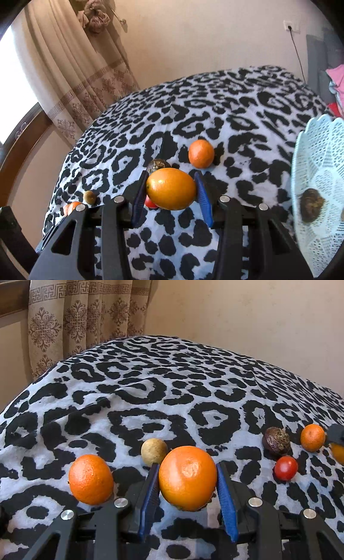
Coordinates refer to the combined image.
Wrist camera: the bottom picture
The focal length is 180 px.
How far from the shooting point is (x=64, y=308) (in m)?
0.452

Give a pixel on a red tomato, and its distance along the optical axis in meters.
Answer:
[286, 468], 0.164 meters

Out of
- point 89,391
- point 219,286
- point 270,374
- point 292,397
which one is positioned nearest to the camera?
point 89,391

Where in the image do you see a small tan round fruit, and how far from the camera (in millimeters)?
[154, 452], 159 millimeters

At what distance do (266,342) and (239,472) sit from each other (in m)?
1.107

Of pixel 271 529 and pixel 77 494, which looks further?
pixel 77 494

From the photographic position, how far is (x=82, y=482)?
0.374 ft

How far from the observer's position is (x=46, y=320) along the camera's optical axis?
16.34 inches

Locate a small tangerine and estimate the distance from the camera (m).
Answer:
(313, 437), 0.198 m

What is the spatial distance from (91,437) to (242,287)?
3.818ft

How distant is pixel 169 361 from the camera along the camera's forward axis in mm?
358

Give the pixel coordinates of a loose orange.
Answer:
(90, 479)

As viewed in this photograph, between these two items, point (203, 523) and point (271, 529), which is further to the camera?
point (203, 523)

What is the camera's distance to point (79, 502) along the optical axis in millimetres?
127

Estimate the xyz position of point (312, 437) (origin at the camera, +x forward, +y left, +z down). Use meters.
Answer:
(0.199, -0.192, 0.024)

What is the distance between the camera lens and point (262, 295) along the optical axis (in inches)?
32.72

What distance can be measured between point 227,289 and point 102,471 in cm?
118.3

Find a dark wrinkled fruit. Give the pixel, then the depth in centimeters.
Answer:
(276,440), 19.5 centimeters

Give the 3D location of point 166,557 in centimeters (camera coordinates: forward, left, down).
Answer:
(10.5, 0.6, 9.8)

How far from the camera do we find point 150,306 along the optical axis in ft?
3.533

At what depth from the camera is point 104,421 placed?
199mm

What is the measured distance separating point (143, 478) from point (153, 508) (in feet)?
0.239

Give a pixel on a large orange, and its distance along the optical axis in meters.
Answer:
(187, 478), 0.098 meters
